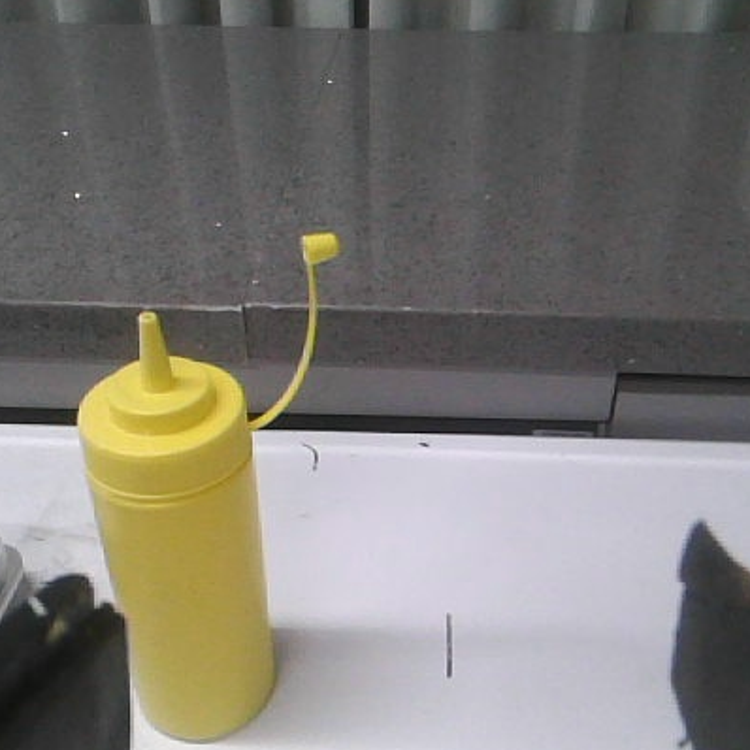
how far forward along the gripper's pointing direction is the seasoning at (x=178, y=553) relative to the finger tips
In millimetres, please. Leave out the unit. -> 199
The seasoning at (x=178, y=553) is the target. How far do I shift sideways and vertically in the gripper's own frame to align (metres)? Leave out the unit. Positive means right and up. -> -0.077, -0.108
